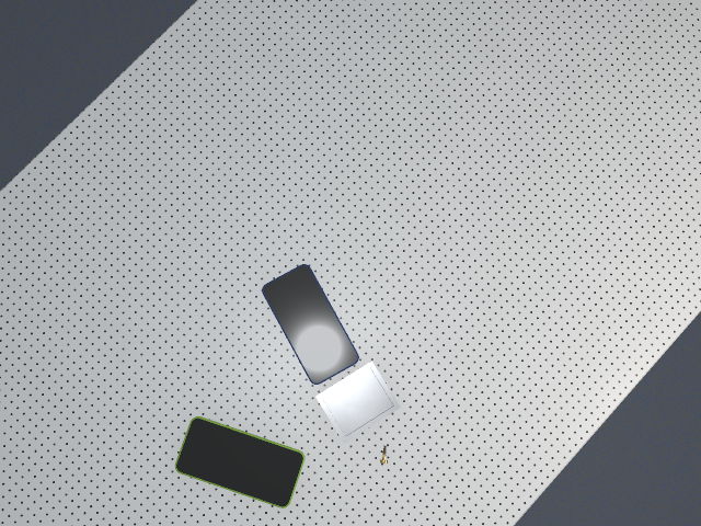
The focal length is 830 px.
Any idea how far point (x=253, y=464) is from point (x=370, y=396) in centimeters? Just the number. 16.6
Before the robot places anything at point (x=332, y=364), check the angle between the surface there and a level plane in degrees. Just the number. 0
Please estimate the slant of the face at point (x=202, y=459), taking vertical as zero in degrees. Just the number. 90
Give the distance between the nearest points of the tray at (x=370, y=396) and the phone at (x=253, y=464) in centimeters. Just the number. 4.9
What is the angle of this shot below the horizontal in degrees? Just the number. 82
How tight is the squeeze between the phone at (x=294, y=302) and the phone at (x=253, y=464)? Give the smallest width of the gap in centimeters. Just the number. 8.2
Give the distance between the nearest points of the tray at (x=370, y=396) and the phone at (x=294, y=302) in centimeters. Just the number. 0.7
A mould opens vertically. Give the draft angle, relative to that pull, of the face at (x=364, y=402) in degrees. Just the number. 90
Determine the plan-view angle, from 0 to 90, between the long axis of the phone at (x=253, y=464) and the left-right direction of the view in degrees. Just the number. 19
